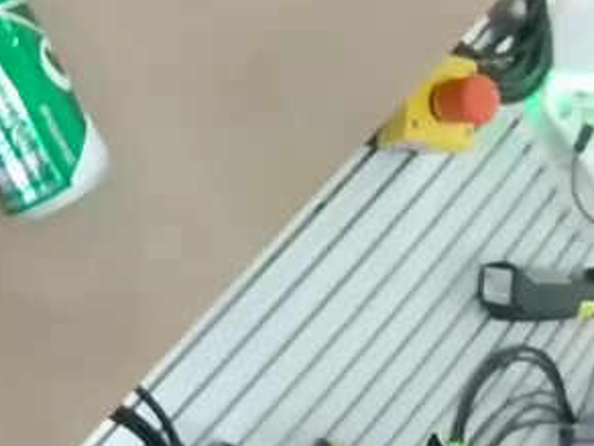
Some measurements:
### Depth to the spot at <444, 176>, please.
The camera is 64.4 centimeters from the spot at <444, 176>.

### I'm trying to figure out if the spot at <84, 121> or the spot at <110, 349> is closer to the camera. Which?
The spot at <84, 121> is closer to the camera.

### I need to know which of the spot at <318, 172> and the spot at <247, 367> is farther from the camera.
Looks like the spot at <247, 367>.

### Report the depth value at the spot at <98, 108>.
That's 34.5 centimeters.

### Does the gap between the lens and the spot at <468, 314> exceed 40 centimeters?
yes

